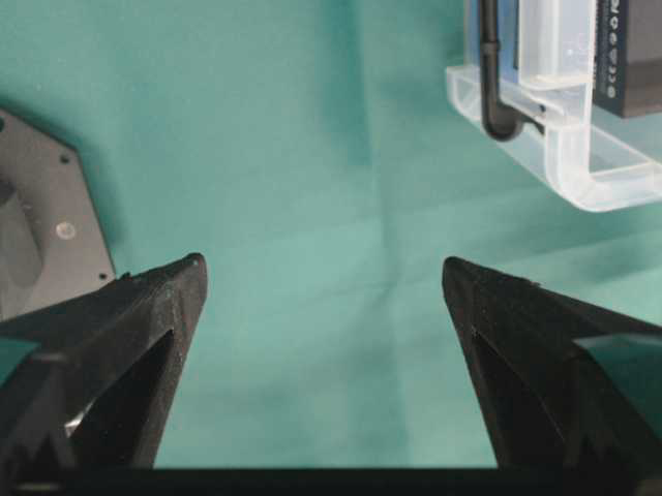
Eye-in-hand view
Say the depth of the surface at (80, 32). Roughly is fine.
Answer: Approximately 0.38 m.
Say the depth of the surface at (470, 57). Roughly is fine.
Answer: Approximately 0.42 m.
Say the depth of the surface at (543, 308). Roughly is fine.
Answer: Approximately 0.12 m.
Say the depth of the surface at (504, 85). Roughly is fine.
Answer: Approximately 0.33 m.
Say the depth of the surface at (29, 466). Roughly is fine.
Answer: Approximately 0.09 m.
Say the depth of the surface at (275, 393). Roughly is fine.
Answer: Approximately 0.51 m.
